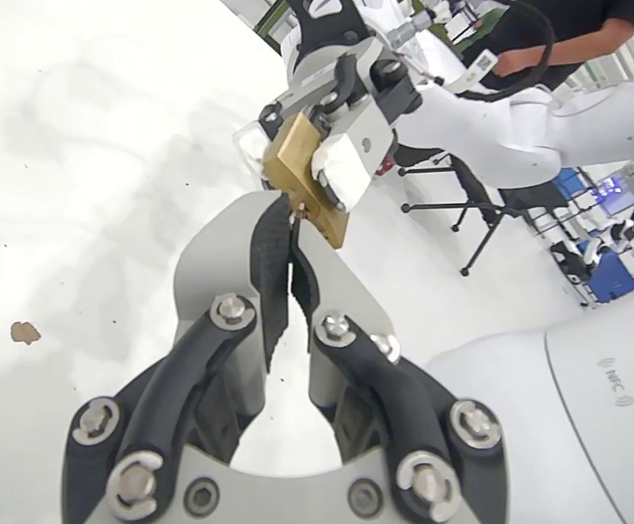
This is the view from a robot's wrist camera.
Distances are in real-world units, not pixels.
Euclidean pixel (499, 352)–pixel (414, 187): 2.73m.
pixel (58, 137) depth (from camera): 0.25m.
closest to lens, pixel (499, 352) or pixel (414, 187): Pixel (499, 352).
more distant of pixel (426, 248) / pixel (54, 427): Pixel (426, 248).
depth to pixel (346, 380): 0.08m.
